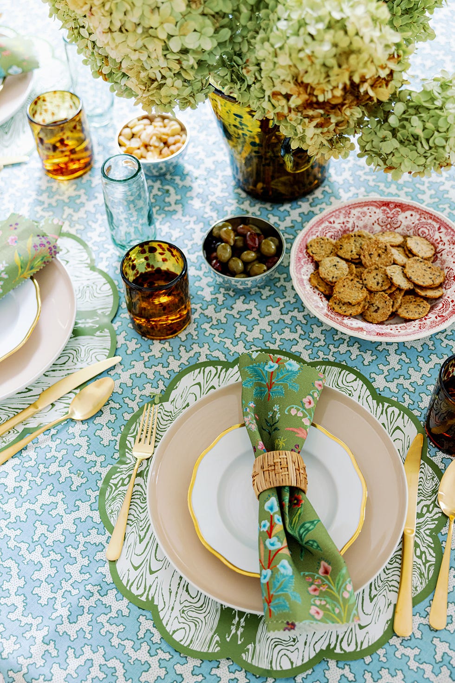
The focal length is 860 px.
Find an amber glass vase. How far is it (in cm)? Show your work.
Pixel: (264, 155)
Edges: (209, 97), (306, 193)
Apparent size = √((306 - 209)² + (193 - 97)²) = 136 px
Real size ≈ 18.6 cm
Depth = focal length · real size / apparent size = 860 · 18.6 / 136 = 117.6 cm
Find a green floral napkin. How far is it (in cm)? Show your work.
Pixel: (288, 508)
Edges: (269, 354), (312, 623)
Apparent size = √((312 - 269)² + (623 - 354)²) = 272 px
Real size ≈ 27.5 cm
Depth = focal length · real size / apparent size = 860 · 27.5 / 272 = 86.9 cm
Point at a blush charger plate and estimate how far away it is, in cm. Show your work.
Pixel: (228, 415)
Edges: (149, 501), (405, 482)
Apparent size = √((405 - 149)² + (501 - 482)²) = 257 px
Real size ≈ 28.1 cm
Depth = focal length · real size / apparent size = 860 · 28.1 / 257 = 94.0 cm
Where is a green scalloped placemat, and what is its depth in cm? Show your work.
Pixel: (232, 625)
Edges: (110, 562), (437, 540)
Apparent size = √((437 - 110)² + (562 - 540)²) = 328 px
Real size ≈ 35.6 cm
Depth = focal length · real size / apparent size = 860 · 35.6 / 328 = 93.3 cm
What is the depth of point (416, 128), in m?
0.852
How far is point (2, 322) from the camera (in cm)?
110.0
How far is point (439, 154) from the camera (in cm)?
85.7
